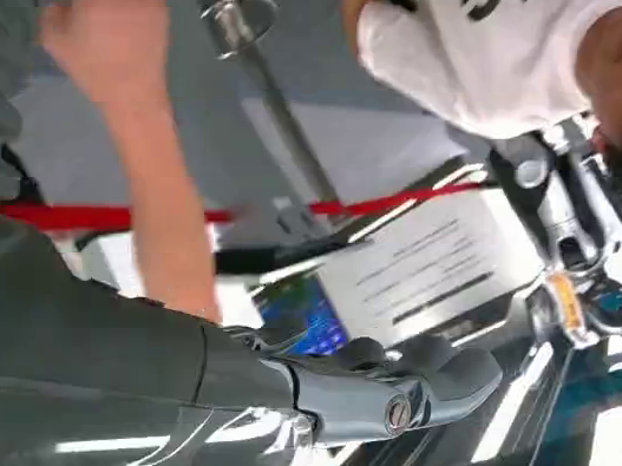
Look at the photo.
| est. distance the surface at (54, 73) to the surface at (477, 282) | 21.0 feet |
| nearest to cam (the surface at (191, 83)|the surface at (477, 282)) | the surface at (191, 83) |
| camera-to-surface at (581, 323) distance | 5.6 feet |
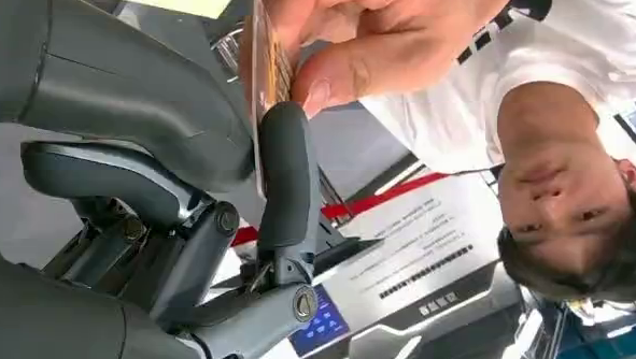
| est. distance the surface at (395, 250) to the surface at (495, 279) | 4.9 feet |
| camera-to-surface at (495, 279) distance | 23.2 feet |
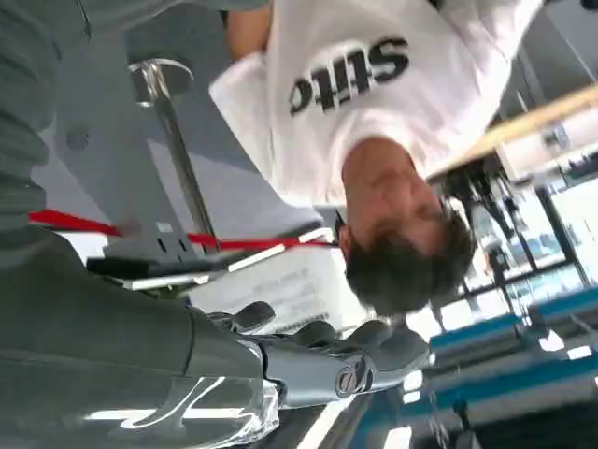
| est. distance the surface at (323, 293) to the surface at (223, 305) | 6.3 feet |
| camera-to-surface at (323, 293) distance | 24.2 feet |
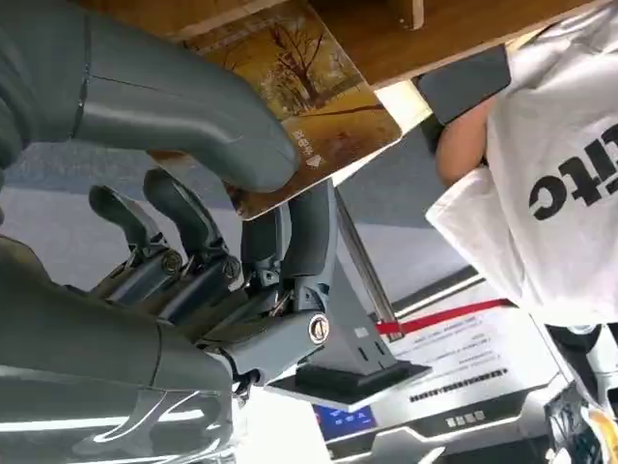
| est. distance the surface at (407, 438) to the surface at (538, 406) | 7.1 feet |
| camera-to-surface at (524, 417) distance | 21.1 feet |
